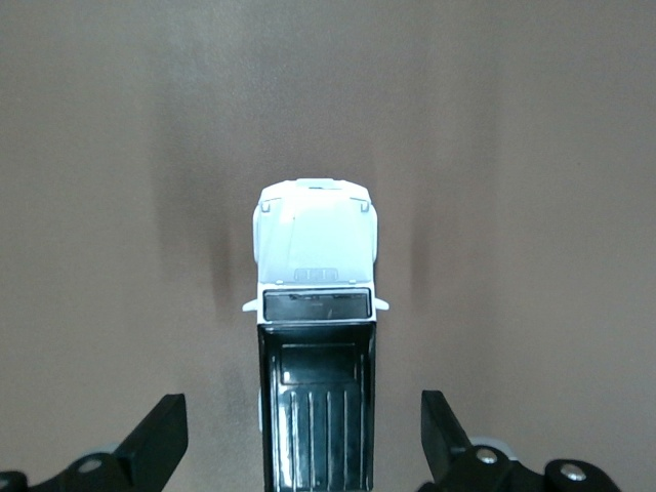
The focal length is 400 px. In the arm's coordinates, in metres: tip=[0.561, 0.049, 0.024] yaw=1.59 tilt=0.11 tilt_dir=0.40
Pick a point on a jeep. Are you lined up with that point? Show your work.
Jeep: pixel (316, 256)
Going straight down, the gripper lands at: (306, 400)
Offset right in the image ≈ 0.006 m
Offset up in the image ≈ 0.059 m
Image right, in the arm's axes = (cos(yaw), sin(yaw)) = (cos(1.59), sin(1.59)) = (-0.019, 1.000)
Image up, in the arm's axes = (-sin(yaw), cos(yaw)) = (-1.000, -0.019)
Move = offset right · image right + offset up · image up = 0.006 · (-0.019, 1.000) + 0.059 · (-1.000, -0.019) = (-0.059, 0.005) m
Goal = tip + move = (0.561, 0.049) + (-0.059, 0.005) = (0.502, 0.054) m
Distance to move = √((-0.059)² + 0.005²) = 0.059 m
Lined up (within 0.02 m)? 0.059 ≥ 0.02, so no
